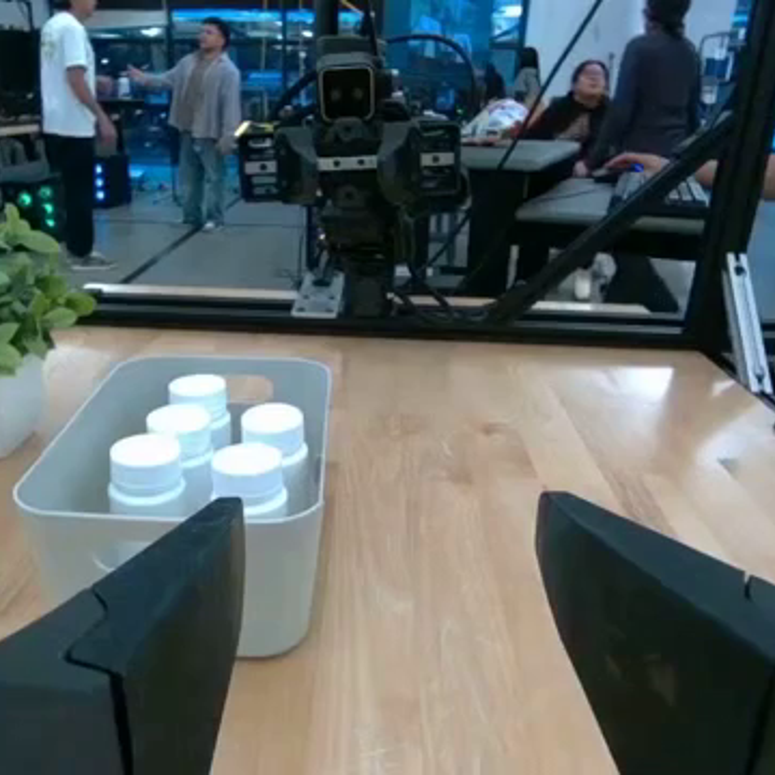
Question: Are my finger tips less than 13 centimeters off from the round cap at <147, 455>? True or false?
Answer: false

Question: Are my finger tips less than 50 centimeters off from the white cap at <270, 423>? True or false?
Answer: true

